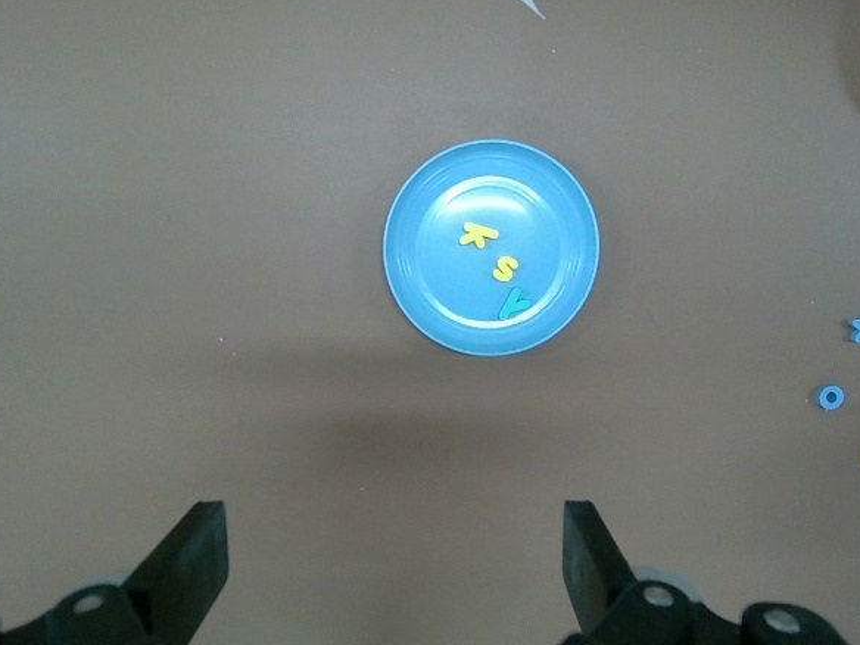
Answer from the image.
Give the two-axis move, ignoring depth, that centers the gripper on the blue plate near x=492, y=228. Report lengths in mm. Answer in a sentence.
You'd go 66 mm to the right and 94 mm up.
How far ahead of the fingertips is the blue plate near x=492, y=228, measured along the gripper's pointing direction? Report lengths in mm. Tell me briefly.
Something like 383 mm.
